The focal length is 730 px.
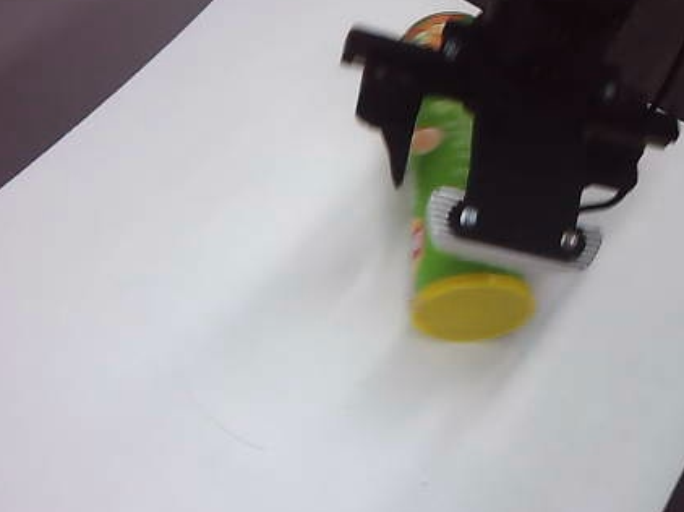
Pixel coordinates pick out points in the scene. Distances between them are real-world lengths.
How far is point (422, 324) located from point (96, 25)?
27.75 inches

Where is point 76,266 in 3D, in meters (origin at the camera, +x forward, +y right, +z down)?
(0.459, -0.157, 0.007)

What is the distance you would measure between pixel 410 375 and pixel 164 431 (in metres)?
0.139

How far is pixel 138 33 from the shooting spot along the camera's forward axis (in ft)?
3.281

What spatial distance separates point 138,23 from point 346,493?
778 millimetres

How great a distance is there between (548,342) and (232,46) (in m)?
0.310

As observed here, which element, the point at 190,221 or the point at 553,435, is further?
the point at 190,221

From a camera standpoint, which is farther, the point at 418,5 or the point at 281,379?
the point at 418,5

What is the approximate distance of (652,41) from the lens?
1513 millimetres

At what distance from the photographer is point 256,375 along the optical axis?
424 mm

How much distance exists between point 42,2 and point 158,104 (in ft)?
1.421

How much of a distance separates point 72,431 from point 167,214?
0.144 m

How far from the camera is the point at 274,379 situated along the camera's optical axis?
422 mm

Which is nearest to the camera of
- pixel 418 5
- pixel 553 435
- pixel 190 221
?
pixel 553 435

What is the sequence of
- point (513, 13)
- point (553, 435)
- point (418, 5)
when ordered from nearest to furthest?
point (513, 13), point (553, 435), point (418, 5)

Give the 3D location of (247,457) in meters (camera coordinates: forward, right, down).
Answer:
(0.399, -0.051, 0.109)

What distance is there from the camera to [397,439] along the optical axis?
40.3cm

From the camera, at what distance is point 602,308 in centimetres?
44.6

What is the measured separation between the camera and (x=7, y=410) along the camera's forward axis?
41.5cm

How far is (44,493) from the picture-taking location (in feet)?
1.283

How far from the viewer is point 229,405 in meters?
0.414

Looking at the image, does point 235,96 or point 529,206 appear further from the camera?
point 235,96

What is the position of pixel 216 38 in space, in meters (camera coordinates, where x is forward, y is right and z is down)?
(0.556, -0.089, -0.156)
